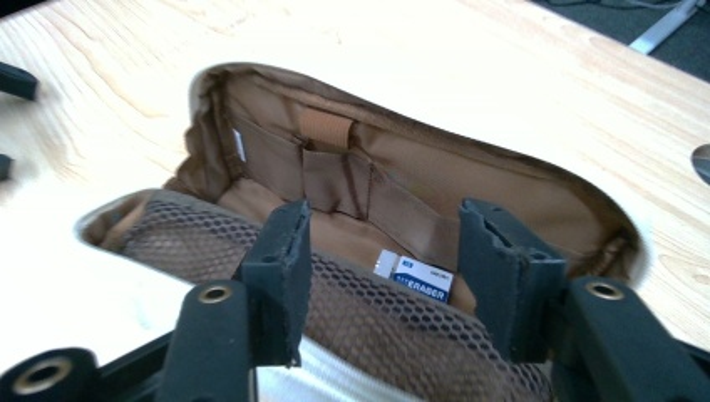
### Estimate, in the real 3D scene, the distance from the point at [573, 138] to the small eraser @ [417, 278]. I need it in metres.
0.176 metres.

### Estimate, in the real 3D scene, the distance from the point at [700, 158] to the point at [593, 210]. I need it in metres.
0.209 metres.

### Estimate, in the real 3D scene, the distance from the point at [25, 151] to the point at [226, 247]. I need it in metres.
0.221 metres.

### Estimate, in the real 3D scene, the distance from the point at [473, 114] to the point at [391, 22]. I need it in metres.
0.136 metres.

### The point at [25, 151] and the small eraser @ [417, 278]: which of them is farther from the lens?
The point at [25, 151].

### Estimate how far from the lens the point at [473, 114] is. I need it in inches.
11.3 inches.

